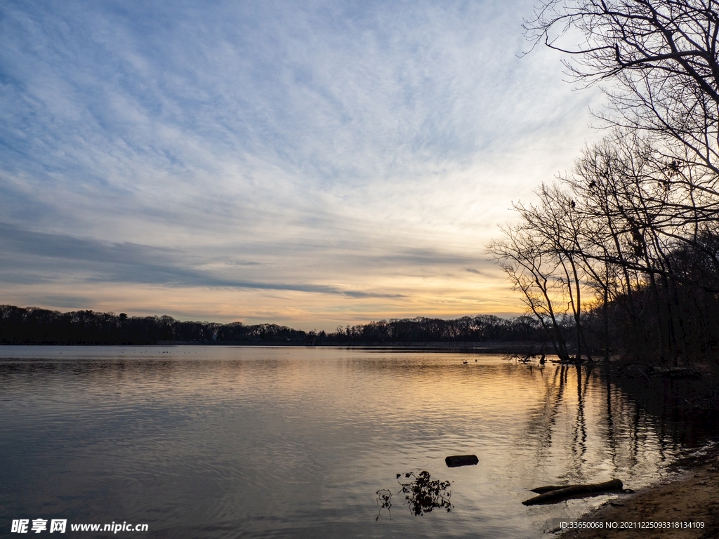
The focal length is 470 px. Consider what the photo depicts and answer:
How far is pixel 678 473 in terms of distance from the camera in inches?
530

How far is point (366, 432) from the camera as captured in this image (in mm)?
20000

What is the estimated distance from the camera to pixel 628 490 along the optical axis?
39.1ft

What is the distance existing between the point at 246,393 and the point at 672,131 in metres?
29.6

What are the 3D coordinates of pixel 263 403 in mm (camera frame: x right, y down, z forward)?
(-5842, 8153, 28812)

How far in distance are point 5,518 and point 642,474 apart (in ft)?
53.9

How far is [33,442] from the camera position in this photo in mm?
17734

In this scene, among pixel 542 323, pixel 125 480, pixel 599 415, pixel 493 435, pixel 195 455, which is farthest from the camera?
pixel 542 323

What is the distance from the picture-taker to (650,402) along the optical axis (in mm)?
28781

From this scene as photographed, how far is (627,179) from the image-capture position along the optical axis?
15297mm

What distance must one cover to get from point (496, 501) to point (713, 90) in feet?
35.9

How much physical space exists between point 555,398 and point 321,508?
81.8 feet

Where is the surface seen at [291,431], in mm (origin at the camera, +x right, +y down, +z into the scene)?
(-2908, 6904, 20078)

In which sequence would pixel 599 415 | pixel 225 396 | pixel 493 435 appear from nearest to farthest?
pixel 493 435, pixel 599 415, pixel 225 396

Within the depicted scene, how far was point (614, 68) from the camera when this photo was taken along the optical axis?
1020cm

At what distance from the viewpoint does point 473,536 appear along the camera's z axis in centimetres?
982

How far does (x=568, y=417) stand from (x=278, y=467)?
631 inches

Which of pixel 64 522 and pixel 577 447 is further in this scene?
pixel 577 447

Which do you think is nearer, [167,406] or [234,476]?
[234,476]

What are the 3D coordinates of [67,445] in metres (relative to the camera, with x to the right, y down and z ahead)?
(-10.79, 6.49, 17.44)

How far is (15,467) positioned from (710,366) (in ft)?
132

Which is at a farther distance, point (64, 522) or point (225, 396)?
point (225, 396)

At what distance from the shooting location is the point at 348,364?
73.3 m
